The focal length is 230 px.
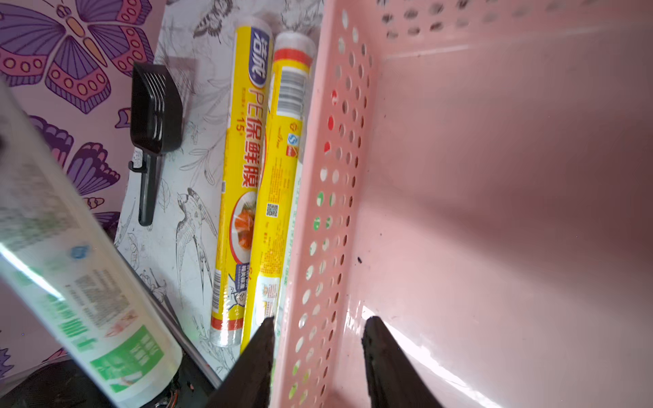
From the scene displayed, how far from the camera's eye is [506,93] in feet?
0.501

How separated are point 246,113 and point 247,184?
0.064m

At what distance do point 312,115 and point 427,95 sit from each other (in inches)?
4.07

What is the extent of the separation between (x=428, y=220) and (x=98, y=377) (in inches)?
9.83

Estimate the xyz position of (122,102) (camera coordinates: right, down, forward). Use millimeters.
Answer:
(-374, -172, 430)

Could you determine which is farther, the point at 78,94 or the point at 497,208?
the point at 78,94

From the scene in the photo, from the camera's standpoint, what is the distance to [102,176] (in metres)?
0.443

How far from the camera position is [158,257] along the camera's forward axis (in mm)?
349

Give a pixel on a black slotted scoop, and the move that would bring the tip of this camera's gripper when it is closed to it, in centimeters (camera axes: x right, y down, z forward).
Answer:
(156, 109), offset (-22.9, -16.8, 22.3)

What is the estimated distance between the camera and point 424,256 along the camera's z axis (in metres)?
0.173

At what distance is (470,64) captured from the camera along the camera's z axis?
6.43 inches

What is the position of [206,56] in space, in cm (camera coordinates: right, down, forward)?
(-15.4, -18.3, 31.1)

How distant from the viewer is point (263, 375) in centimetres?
7.8

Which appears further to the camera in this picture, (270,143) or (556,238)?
(270,143)

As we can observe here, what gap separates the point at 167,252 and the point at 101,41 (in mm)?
351

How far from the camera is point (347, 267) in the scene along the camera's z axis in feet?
0.646

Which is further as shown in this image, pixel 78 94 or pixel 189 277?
pixel 78 94

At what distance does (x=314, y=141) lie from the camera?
12.9cm
